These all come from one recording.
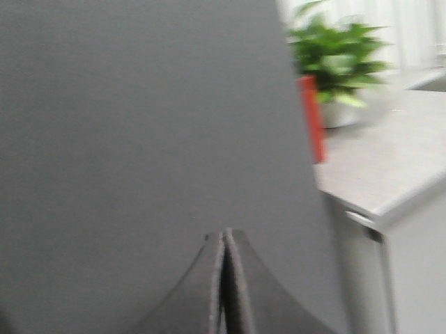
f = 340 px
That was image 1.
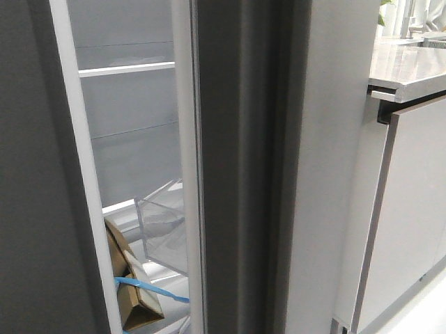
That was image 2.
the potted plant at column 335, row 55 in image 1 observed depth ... 919 millimeters
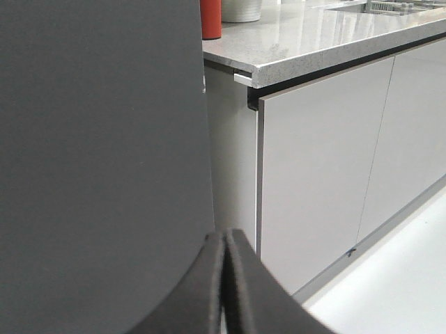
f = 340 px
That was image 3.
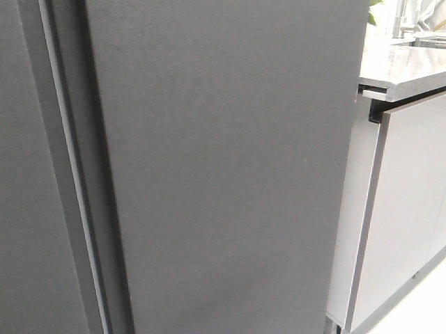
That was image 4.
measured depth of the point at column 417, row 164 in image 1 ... 761 millimeters
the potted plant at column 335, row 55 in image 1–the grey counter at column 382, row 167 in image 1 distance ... 330 millimeters
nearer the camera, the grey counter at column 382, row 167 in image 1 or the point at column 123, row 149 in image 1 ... the point at column 123, row 149 in image 1
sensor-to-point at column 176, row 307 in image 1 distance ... 70 millimeters
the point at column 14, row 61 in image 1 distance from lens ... 348 millimeters
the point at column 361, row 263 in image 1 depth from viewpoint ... 757 millimeters
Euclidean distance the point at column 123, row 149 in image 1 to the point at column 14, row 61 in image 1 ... 142 millimeters
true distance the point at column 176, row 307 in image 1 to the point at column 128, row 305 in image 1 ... 429 millimeters
